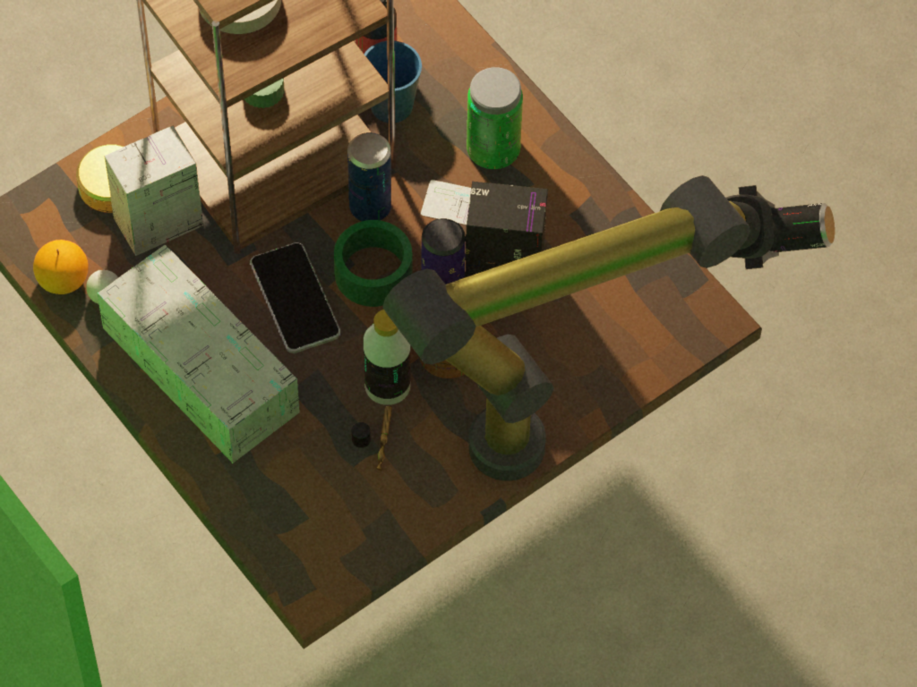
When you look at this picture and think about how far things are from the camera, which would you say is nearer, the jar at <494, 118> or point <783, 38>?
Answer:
The jar at <494, 118> is in front.
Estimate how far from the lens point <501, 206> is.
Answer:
It's about 3.82 m away.
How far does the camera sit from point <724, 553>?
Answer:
4.73 m, roughly.
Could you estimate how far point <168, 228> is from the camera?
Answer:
Point <168, 228> sits about 3.96 m away.
